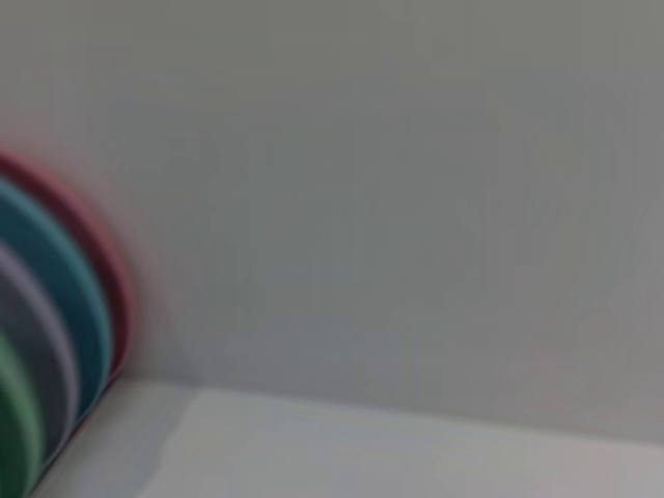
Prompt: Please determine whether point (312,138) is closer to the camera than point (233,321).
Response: Yes

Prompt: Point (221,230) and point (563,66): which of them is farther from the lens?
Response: Point (221,230)

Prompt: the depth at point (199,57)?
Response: 314 mm

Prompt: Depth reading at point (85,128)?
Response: 348 mm

